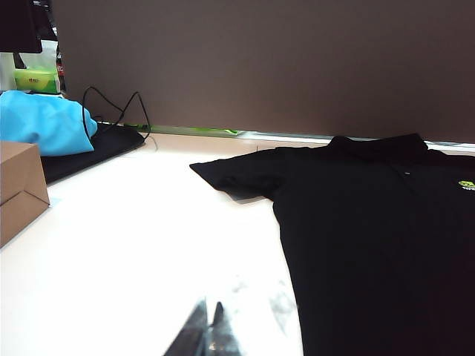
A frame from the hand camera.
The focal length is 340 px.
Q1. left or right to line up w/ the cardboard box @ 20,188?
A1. left

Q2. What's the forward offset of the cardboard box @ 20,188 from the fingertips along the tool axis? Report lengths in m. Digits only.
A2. 0.275

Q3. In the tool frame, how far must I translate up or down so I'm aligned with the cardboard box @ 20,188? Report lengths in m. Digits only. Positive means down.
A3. 0.123

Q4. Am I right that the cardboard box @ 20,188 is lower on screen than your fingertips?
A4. no

